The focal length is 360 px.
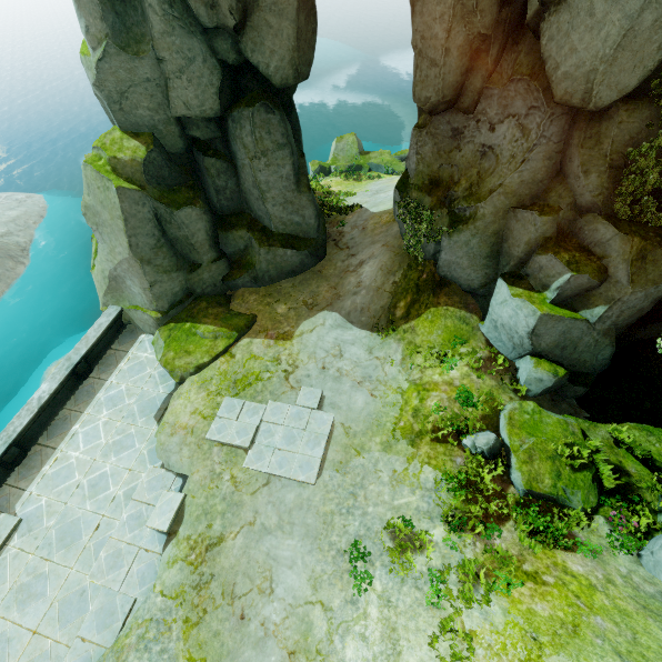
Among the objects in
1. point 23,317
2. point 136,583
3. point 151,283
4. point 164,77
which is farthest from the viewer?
point 23,317

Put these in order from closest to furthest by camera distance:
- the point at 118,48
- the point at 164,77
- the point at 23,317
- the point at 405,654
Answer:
the point at 405,654 → the point at 118,48 → the point at 164,77 → the point at 23,317

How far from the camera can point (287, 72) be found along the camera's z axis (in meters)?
12.2

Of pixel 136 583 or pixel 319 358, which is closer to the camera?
pixel 136 583

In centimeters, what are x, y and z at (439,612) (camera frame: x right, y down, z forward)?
(239, 623, 780)

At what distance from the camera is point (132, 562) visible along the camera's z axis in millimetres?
10222

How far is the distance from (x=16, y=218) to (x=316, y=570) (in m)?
53.0

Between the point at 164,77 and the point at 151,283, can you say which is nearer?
the point at 164,77

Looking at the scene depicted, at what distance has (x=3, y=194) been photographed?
46.4 meters

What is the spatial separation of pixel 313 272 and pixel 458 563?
12338mm

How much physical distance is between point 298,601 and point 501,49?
15299mm

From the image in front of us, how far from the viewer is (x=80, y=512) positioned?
446 inches

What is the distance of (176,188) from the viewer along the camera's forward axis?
14.8m

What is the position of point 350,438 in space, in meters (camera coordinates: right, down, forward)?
(0.63, 3.51, 11.61)

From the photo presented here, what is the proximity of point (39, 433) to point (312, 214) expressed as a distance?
13952mm

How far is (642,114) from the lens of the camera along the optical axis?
8.53 meters

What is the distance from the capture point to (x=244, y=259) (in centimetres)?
1642

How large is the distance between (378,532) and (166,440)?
25.4 feet

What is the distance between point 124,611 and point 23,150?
4179 inches

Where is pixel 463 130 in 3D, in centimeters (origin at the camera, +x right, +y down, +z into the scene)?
(418, -633, 1136)

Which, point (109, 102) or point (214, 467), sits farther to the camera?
point (109, 102)

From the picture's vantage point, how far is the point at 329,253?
17.4 m

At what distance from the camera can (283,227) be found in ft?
52.4
